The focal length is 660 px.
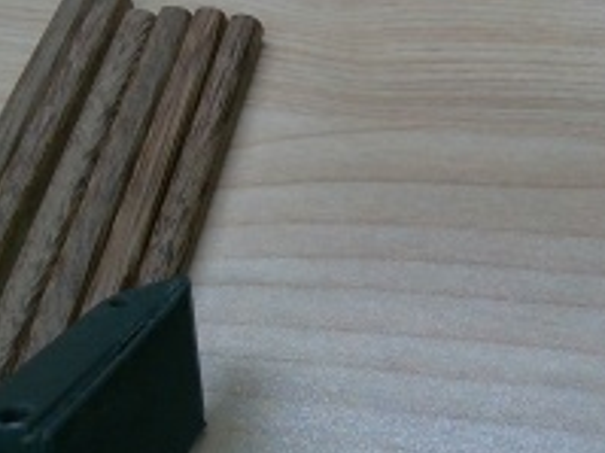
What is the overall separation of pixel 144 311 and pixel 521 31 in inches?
3.93

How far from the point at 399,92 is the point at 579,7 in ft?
0.151

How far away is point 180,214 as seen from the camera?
0.387 feet

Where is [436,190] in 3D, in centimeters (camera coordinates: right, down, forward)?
(2.5, -0.7, 11.9)

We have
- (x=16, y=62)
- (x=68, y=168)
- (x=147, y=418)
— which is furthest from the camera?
(x=16, y=62)

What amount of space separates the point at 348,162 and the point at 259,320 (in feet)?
0.114

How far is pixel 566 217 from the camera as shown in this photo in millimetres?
112

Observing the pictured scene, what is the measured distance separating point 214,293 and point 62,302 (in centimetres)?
2.3

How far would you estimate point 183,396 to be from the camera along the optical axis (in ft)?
0.277

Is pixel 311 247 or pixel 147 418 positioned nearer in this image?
pixel 147 418

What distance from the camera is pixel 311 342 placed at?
108 millimetres

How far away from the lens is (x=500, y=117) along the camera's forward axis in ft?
0.414

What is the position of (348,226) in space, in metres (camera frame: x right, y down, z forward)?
(0.008, 0.000, 0.118)

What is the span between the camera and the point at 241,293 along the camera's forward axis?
0.376ft

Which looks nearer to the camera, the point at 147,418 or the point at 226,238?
the point at 147,418

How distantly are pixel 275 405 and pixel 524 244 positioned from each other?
50 mm

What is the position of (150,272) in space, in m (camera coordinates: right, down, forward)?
(-0.024, 0.008, 0.113)

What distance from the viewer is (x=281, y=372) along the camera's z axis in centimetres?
10.6

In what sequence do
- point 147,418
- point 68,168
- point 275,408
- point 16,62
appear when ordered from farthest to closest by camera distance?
point 16,62
point 68,168
point 275,408
point 147,418

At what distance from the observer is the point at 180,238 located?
116 millimetres

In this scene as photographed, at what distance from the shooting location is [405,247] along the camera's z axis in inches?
4.50

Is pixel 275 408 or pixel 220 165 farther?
pixel 220 165

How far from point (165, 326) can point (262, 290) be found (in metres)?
0.034
